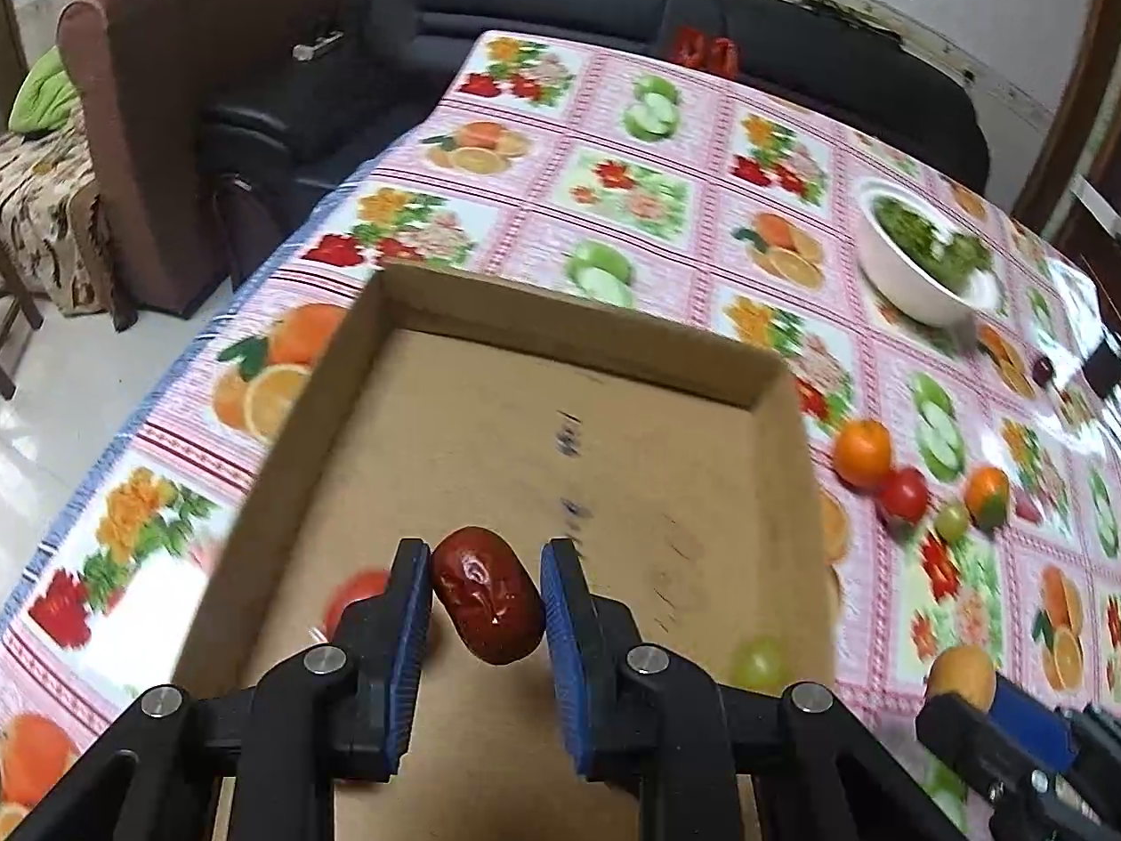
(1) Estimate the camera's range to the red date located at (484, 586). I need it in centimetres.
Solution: 11.5 centimetres.
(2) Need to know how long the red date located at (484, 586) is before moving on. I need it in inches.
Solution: 1.3 inches.
